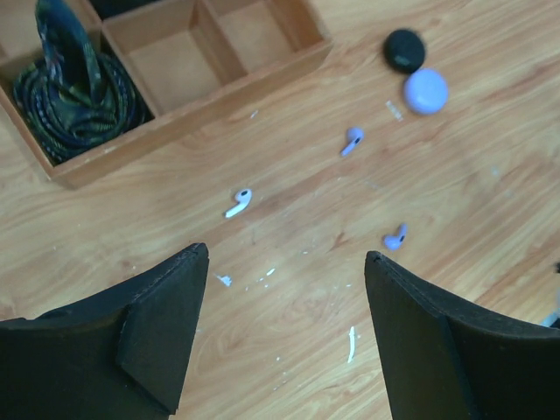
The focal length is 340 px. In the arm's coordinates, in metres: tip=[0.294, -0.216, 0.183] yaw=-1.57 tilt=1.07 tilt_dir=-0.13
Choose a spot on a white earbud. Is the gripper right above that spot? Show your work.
White earbud: at (243, 197)
Going straight down, the gripper lands at: (241, 264)
Offset right in the image ≈ -0.002 m
Offset up in the image ≈ 0.061 m
Image right, in the arm's axes = (cos(yaw), sin(yaw)) = (cos(-1.57), sin(-1.57)) = (0.001, -1.000)
Image up, in the arm's axes = (-sin(yaw), cos(yaw)) = (1.000, 0.001)
Move = offset right × image right + offset up × image up = -0.002 × (0.001, -1.000) + 0.061 × (1.000, 0.001) = (0.061, 0.002) m
Goal = tip + move = (0.294, -0.216) + (0.061, 0.002) = (0.355, -0.214) m
Distance to move = √(0.061² + 0.002²) = 0.061 m
Lined up (within 0.02 m)? 0.061 ≥ 0.02, so no
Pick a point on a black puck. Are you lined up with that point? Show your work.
Black puck: at (403, 47)
Going straight down, the gripper lands at: (241, 264)
Offset right in the image ≈ 0.159 m
Offset up in the image ≈ 0.234 m
Image right, in the arm's axes = (cos(yaw), sin(yaw)) = (cos(-1.57), sin(-1.57)) = (0.001, -1.000)
Image up, in the arm's axes = (-sin(yaw), cos(yaw)) = (1.000, 0.001)
Move = offset right × image right + offset up × image up = 0.159 × (0.001, -1.000) + 0.234 × (1.000, 0.001) = (0.234, -0.159) m
Goal = tip + move = (0.294, -0.216) + (0.234, -0.159) = (0.528, -0.375) m
Distance to move = √(0.234² + (-0.159)²) = 0.283 m
Lined up (within 0.02 m)? 0.283 ≥ 0.02, so no
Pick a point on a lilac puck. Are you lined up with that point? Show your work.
Lilac puck: at (426, 94)
Going straight down, the gripper lands at: (241, 264)
Offset right in the image ≈ 0.186 m
Offset up in the image ≈ 0.186 m
Image right, in the arm's axes = (cos(yaw), sin(yaw)) = (cos(-1.57), sin(-1.57)) = (0.001, -1.000)
Image up, in the arm's axes = (-sin(yaw), cos(yaw)) = (1.000, 0.001)
Move = offset right × image right + offset up × image up = 0.186 × (0.001, -1.000) + 0.186 × (1.000, 0.001) = (0.186, -0.186) m
Goal = tip + move = (0.294, -0.216) + (0.186, -0.186) = (0.480, -0.402) m
Distance to move = √(0.186² + (-0.186)²) = 0.263 m
Lined up (within 0.02 m)? 0.263 ≥ 0.02, so no
